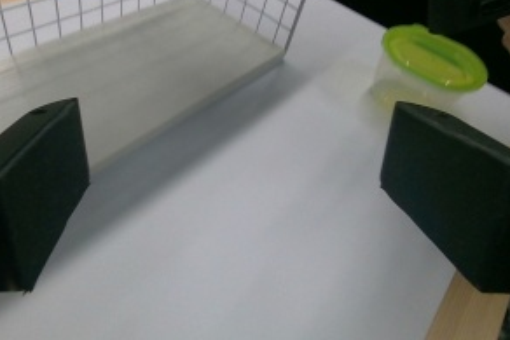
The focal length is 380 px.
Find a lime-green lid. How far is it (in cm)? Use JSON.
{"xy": [423, 53], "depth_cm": 39.2}
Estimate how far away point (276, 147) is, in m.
0.34
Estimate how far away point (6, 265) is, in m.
0.07
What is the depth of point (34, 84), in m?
0.32
